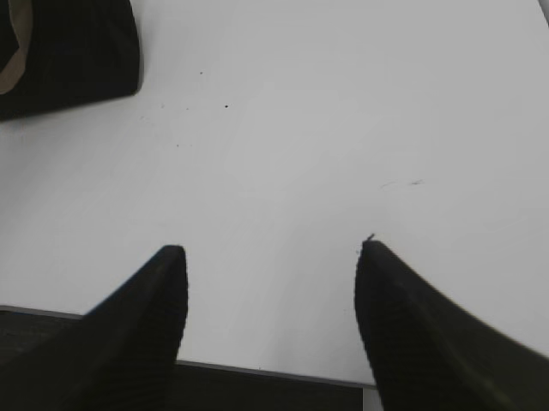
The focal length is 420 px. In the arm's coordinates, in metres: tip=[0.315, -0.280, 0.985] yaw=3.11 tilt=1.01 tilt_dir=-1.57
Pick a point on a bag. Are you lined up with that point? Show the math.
Bag: pixel (71, 53)
Where the gripper would land if lowered vertically: (284, 397)
Gap right in the picture: about -0.208 m
Gap up in the picture: about 0.316 m
Picture right, in the arm's axes = (cos(yaw), sin(yaw)) = (cos(3.11), sin(3.11)) = (-1.000, 0.032)
Picture up, in the arm's axes = (-sin(yaw), cos(yaw)) = (-0.032, -1.000)
Move = gap right * picture right + gap up * picture up = -0.208 * (-1.000, 0.032) + 0.316 * (-0.032, -1.000) = (0.198, -0.323) m
New position = tip + move = (0.315, -0.280) + (0.198, -0.323) = (0.513, -0.603) m
Length of the move = sqrt(0.198^2 + (-0.323)^2) = 0.379 m
Lined up (within 0.02 m)? 0.379 >= 0.02, so no
